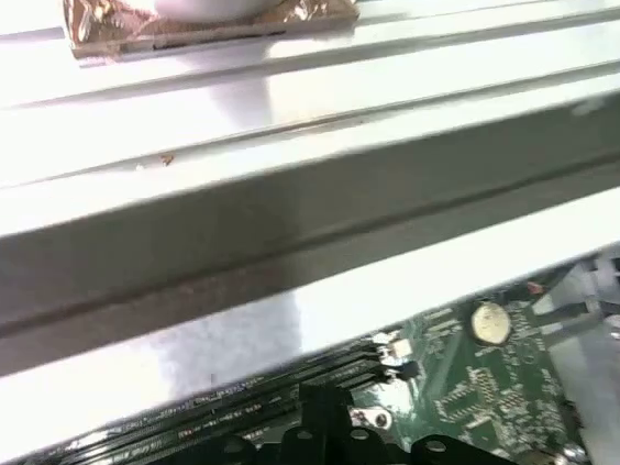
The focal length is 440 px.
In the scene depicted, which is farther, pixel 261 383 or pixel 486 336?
pixel 486 336

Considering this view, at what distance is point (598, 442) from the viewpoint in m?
0.23

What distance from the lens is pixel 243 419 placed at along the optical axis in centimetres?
17.7

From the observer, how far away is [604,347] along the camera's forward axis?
0.806ft

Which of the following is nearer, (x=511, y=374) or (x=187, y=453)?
(x=187, y=453)

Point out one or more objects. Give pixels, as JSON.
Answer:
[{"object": "case wall", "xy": [277, 244]}]

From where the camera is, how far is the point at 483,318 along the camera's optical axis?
0.21 metres

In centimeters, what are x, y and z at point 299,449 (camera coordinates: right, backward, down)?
(-0.3, -10.5, 5.3)

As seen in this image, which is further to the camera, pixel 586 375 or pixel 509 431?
pixel 586 375

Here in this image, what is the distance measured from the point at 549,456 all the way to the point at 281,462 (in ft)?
0.55

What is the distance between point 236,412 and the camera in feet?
0.58

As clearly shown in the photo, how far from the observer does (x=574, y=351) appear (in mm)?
241

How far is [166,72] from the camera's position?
0.711ft

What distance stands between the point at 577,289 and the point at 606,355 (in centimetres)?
3.9

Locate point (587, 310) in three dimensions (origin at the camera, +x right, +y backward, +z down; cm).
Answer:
(15.8, -24.9, 4.4)

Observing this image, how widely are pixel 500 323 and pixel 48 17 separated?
267 mm

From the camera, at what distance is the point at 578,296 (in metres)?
0.25

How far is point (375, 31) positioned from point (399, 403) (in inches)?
7.85
